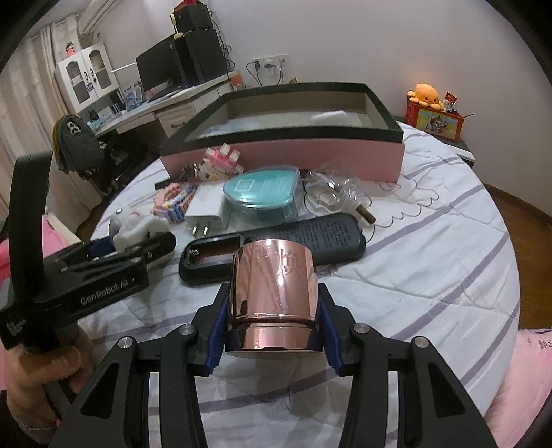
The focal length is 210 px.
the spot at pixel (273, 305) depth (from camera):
8.1 centimetres.
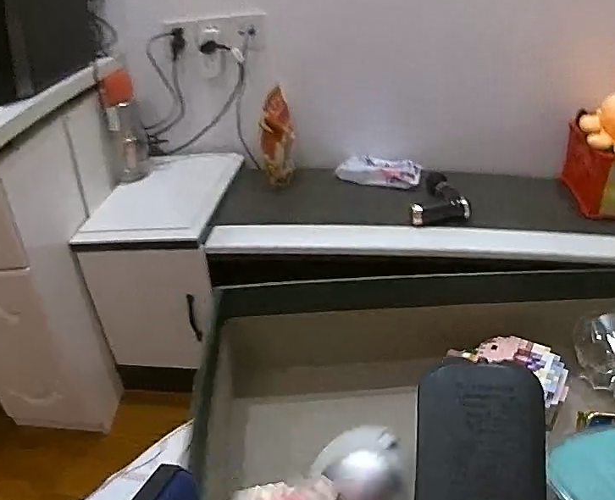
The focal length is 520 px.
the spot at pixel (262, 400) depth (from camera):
26.3 centimetres.
